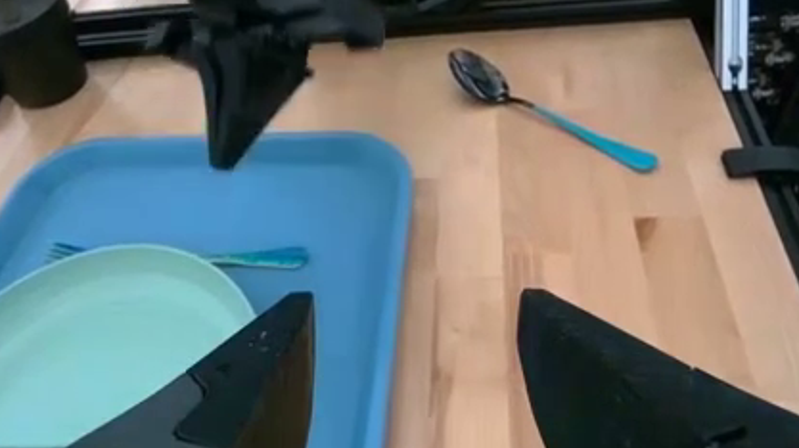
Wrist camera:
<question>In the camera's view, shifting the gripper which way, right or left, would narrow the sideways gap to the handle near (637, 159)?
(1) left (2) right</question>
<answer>2</answer>
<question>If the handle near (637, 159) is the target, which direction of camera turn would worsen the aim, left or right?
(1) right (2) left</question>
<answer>2</answer>
